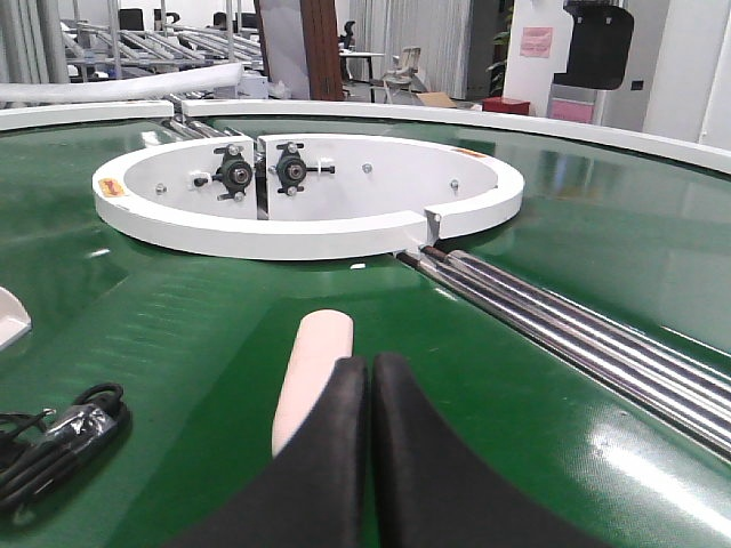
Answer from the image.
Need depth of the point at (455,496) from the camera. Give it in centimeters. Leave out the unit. 7.0
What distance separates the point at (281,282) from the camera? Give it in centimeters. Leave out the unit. 57.7
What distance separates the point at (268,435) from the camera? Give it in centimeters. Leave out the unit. 36.7
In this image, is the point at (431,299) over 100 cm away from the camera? No.
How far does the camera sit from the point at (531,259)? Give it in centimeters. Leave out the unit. 67.5
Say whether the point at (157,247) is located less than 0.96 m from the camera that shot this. Yes.
